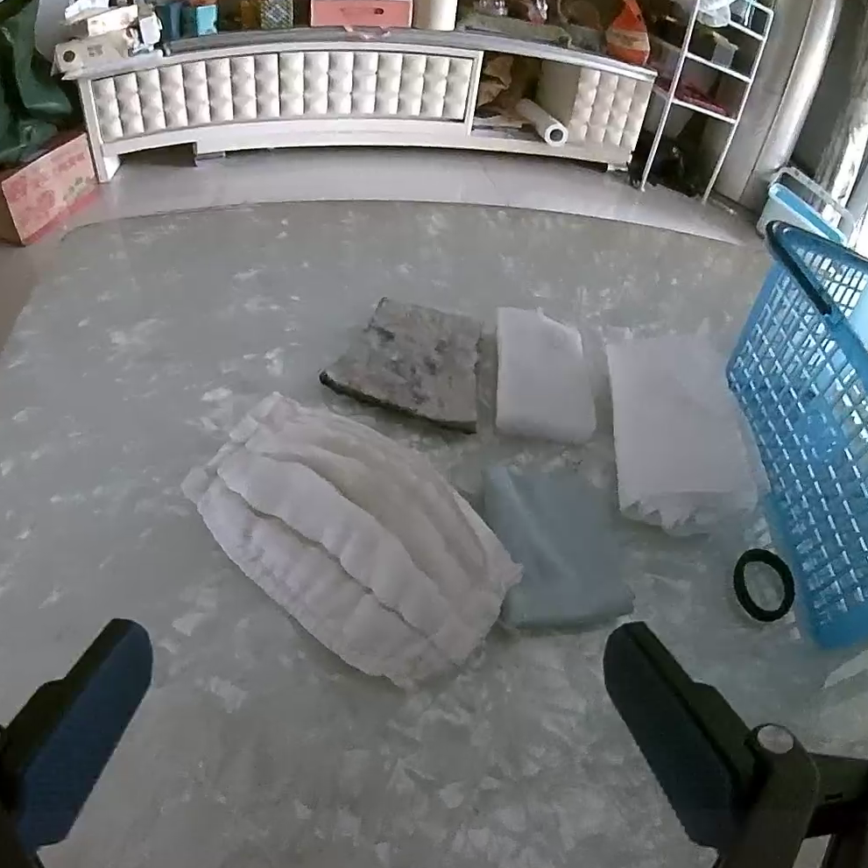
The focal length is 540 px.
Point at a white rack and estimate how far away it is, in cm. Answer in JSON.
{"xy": [700, 98], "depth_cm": 119.4}
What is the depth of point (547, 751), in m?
0.20
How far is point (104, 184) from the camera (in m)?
1.28
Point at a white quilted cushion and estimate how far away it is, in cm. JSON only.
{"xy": [349, 553], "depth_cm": 23.1}
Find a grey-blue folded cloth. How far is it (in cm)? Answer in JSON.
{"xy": [560, 545], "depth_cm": 25.6}
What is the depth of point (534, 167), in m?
1.44
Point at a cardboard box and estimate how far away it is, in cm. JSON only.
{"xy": [34, 186], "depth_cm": 104.1}
